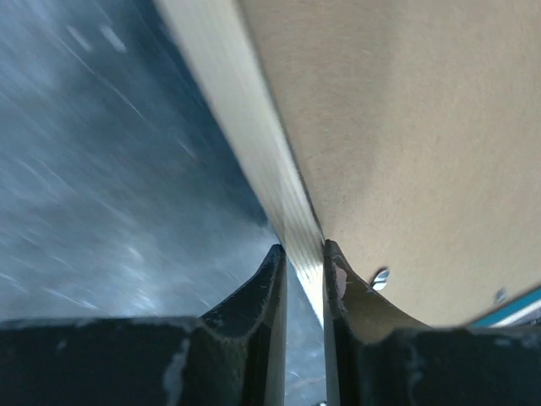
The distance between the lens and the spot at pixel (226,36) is 0.096 m.
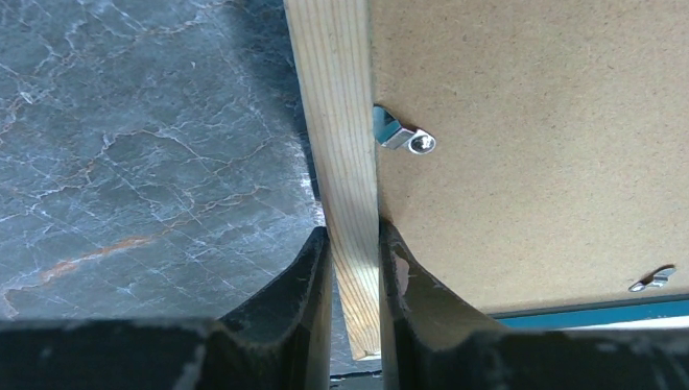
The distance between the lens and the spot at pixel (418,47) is 0.101 m.
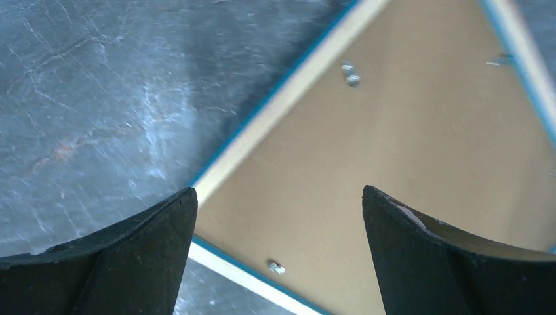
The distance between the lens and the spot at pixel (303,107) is 0.236 m.
